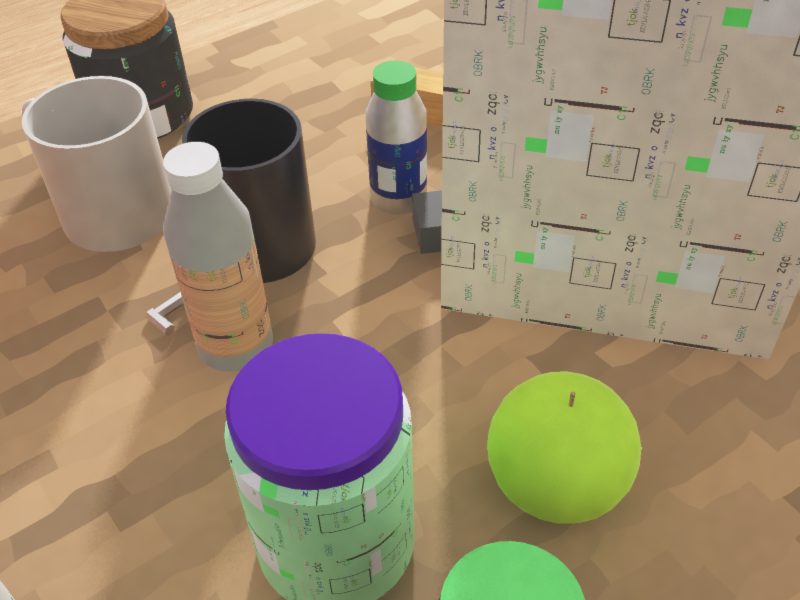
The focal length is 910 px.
(1) Which lies at the greater depth: the mug at (105, 174) or the jar at (324, 467)?
Solution: mug
(2) Please estimate how far the surface at (399, 463) lies from the bottle at (214, 259). Give it in cm.
Solution: 17.9
(3) What depth does the camera see the surface at (196, 207) at? Give it in cm.
Solution: 50.2
